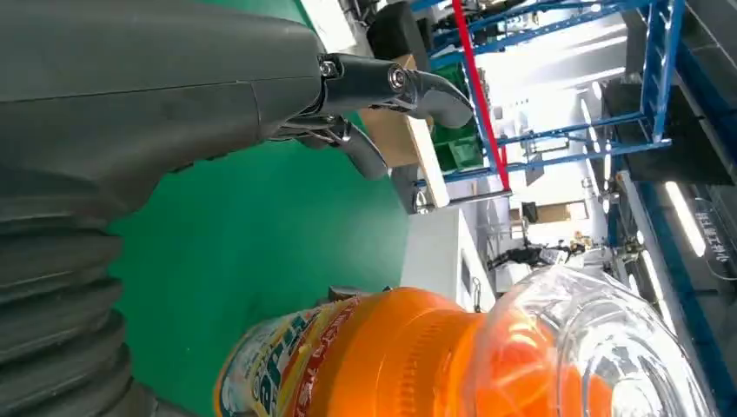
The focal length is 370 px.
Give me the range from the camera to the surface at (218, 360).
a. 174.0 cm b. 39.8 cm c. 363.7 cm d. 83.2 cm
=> b.
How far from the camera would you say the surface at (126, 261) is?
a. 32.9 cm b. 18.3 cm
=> a.
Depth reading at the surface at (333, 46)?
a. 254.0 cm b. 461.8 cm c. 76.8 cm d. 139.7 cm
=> c.
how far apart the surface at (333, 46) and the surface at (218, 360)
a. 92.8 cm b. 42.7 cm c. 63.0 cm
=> c.
